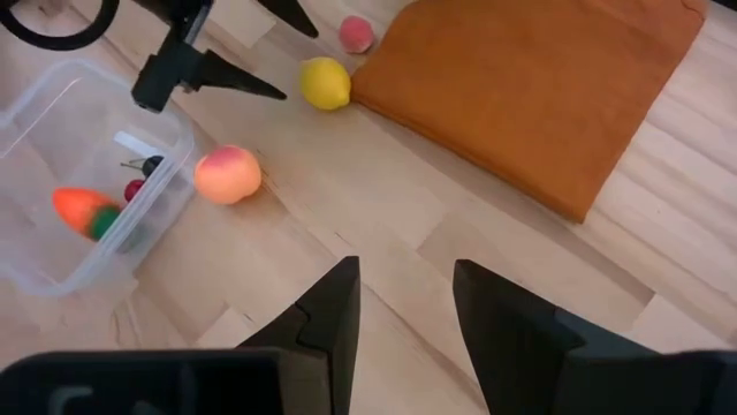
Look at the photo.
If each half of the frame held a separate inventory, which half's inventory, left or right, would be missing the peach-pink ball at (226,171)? right
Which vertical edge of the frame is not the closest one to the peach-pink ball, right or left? right
